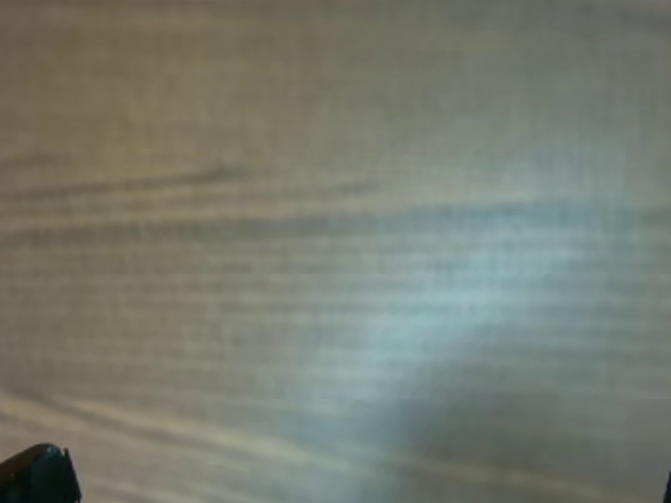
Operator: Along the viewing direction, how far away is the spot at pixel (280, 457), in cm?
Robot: Approx. 28.7 cm
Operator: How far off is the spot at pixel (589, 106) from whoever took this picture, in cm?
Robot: Approx. 28.1 cm
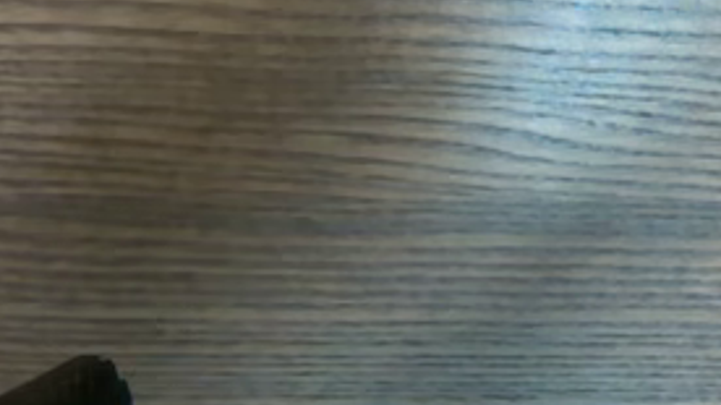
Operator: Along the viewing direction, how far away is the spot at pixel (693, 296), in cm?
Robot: Approx. 20.0 cm
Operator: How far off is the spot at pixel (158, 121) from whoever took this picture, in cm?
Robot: Approx. 20.5 cm
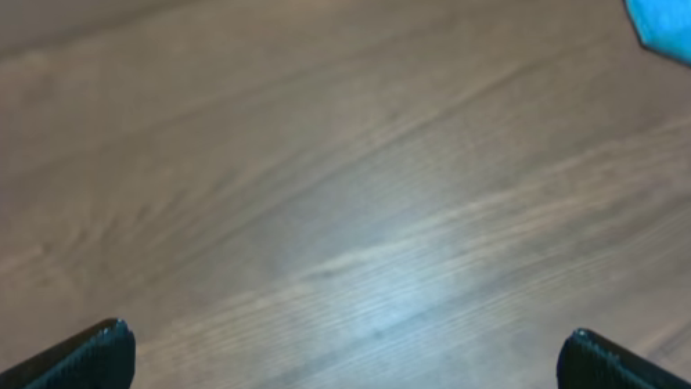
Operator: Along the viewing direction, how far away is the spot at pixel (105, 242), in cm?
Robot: Approx. 41.6 cm
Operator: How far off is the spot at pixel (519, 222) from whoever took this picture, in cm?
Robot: Approx. 40.9 cm
